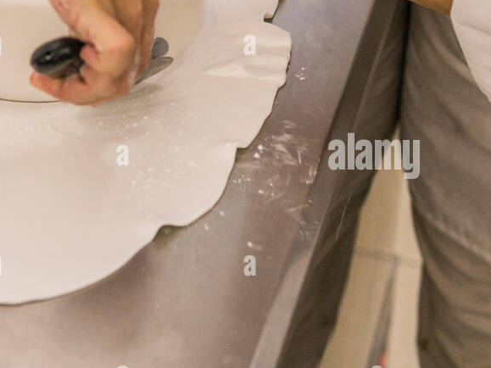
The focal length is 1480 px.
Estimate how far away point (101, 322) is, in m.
1.042
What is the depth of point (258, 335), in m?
1.030
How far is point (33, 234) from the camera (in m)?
1.083
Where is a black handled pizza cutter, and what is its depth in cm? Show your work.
Location: (73, 60)
Endpoints: (30, 58), (171, 58)
Apparent span = 171 - 30 = 141 px
Actual span: about 10.5 cm
Depth = focal length * actual span / apparent span = 1480 * 10.5 / 141 = 110.2 cm
